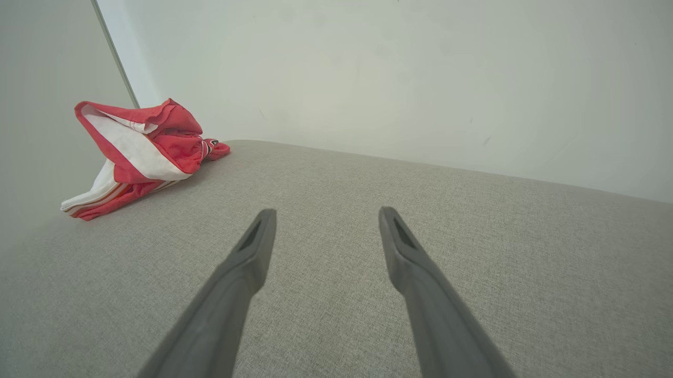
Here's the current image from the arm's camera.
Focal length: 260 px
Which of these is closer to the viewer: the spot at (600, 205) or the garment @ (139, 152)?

spot at (600, 205)

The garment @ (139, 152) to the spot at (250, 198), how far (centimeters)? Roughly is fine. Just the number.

17

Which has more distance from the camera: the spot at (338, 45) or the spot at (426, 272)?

spot at (338, 45)

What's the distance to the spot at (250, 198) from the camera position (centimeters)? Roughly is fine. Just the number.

34

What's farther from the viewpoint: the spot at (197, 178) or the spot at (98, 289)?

spot at (197, 178)

